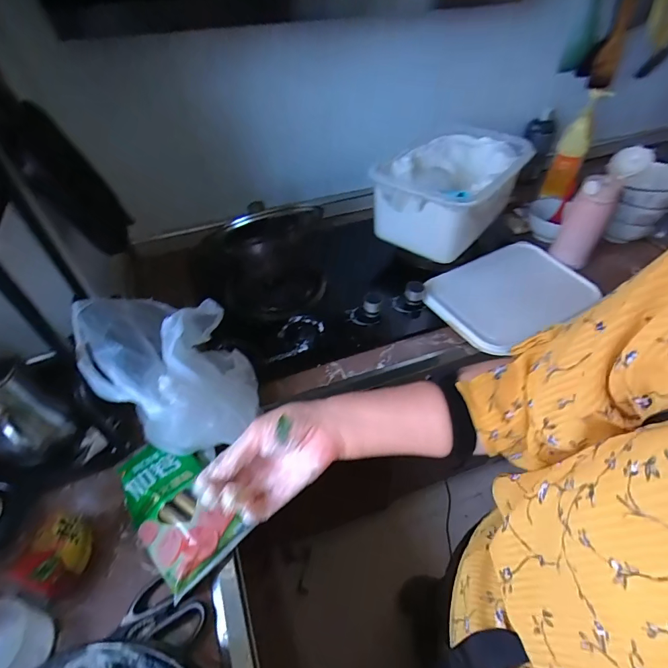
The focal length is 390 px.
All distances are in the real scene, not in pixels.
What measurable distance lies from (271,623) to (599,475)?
1.171m

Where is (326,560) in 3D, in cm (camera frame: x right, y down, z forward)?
(-2.3, 68.1, 116.0)

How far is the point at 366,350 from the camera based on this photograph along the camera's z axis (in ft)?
2.290

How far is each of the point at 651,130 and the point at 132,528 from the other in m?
1.629

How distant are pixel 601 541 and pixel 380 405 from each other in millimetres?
181

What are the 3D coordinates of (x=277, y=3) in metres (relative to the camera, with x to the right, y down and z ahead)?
(-0.094, -0.551, 0.644)

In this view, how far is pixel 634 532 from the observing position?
0.190 meters

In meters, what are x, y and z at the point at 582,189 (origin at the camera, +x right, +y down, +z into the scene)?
(0.473, -0.274, 0.733)

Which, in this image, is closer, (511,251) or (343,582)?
(511,251)

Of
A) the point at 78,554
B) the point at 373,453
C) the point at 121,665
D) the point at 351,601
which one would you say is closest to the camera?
the point at 373,453

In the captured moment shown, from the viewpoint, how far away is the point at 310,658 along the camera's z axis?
102.7 centimetres

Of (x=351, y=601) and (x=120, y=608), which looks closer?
(x=120, y=608)

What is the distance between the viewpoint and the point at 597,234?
31.16 inches

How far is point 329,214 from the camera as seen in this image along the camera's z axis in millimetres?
972

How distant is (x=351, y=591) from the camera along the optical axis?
1121 mm

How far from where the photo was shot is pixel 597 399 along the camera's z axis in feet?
0.783

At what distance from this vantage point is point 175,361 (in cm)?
49.0

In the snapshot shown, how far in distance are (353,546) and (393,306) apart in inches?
31.55

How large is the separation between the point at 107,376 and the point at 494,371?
1.465 ft

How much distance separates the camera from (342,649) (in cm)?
104.0

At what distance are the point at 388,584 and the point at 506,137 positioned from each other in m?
1.191

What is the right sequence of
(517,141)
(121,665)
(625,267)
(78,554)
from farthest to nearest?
(625,267) → (517,141) → (78,554) → (121,665)

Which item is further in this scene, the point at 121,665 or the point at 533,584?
the point at 121,665
